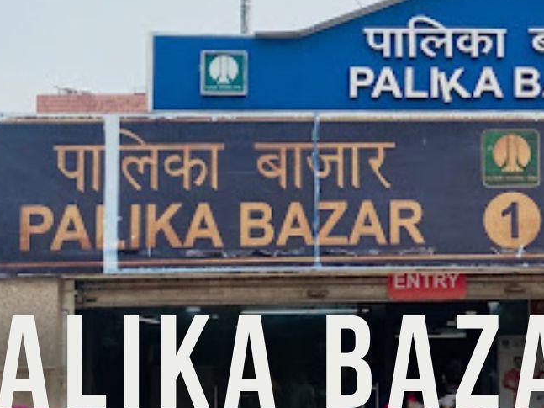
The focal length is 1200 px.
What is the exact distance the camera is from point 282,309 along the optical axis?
11.9 metres

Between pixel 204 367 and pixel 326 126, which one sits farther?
pixel 204 367

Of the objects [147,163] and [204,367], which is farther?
[204,367]

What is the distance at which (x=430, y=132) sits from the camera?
31.7 ft

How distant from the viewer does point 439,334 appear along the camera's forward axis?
1174 cm

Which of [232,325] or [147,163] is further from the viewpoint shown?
[232,325]

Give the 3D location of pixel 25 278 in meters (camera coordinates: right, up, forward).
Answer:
(-1.88, -0.57, 9.78)

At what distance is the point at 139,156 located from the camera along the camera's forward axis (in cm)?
986

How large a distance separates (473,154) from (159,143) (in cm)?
252

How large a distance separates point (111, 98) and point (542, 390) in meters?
23.9

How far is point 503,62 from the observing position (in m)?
10.7

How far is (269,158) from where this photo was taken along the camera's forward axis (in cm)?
976

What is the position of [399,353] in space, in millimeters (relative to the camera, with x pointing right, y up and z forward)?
(1151, -1355, 10850)

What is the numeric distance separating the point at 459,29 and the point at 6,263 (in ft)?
14.3

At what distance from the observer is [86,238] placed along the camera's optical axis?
9785 mm

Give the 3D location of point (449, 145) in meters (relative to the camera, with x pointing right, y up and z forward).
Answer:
(1.43, 0.47, 9.63)

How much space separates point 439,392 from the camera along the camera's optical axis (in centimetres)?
1121

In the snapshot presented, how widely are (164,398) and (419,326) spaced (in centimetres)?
257

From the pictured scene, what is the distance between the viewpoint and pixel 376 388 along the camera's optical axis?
38.3 feet

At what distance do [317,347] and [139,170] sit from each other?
122 inches

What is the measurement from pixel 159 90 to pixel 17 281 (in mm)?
2061
